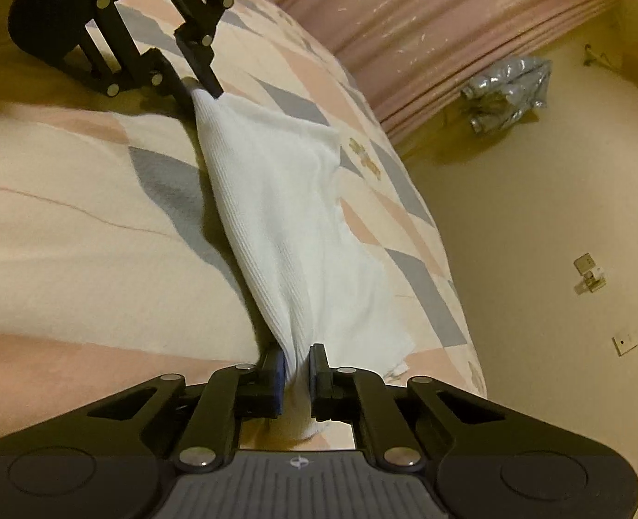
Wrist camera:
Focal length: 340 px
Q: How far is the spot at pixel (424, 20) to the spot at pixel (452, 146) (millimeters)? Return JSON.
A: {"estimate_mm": 845}
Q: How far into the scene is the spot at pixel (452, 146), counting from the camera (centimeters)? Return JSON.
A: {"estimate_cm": 205.2}
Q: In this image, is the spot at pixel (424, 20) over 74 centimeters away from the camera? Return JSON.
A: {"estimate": true}
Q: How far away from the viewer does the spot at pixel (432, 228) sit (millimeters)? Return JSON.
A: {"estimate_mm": 669}
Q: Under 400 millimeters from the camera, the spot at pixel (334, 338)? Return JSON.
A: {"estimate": true}
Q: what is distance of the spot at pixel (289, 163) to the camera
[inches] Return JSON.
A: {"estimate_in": 8.9}
